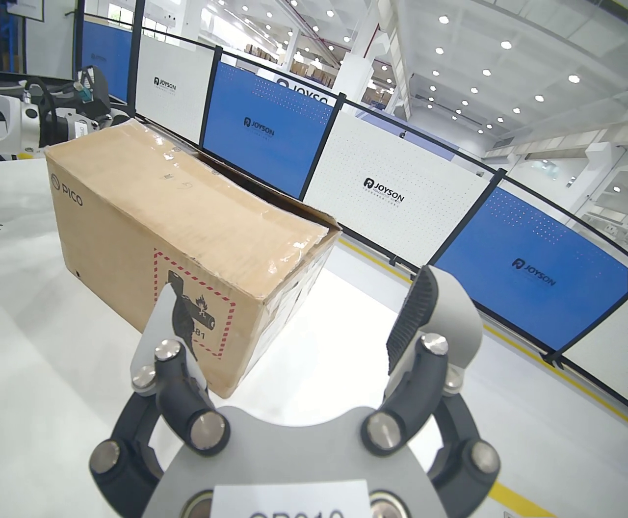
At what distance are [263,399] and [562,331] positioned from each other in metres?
2.938

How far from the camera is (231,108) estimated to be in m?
2.519

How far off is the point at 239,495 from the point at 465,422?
0.069m

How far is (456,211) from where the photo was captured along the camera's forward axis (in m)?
2.065

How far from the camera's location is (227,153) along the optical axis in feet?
9.133

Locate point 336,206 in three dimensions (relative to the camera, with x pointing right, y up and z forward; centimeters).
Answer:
(28.1, 53.3, 252.7)

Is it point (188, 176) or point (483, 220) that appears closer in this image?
point (188, 176)

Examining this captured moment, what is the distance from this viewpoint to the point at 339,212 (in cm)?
254.3

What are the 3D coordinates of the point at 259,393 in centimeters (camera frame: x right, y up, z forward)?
(-6.1, -16.4, 28.7)

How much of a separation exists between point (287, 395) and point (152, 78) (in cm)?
380.3

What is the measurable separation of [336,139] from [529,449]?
2.573m

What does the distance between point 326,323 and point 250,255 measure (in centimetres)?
24.9

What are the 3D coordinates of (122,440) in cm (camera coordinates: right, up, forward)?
(-5.3, -5.2, 6.4)

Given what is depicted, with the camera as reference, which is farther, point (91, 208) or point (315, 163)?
point (315, 163)

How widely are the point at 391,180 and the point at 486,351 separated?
158.2 centimetres

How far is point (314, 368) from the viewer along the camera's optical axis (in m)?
0.340

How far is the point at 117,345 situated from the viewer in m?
0.265

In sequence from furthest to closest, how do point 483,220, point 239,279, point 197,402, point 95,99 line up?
1. point 483,220
2. point 95,99
3. point 239,279
4. point 197,402

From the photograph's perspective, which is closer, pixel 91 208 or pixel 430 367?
pixel 430 367

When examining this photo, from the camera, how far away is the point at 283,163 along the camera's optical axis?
8.418 feet

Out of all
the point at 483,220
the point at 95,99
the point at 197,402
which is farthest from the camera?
the point at 483,220

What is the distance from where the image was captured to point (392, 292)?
1.840 meters

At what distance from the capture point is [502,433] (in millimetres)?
1151
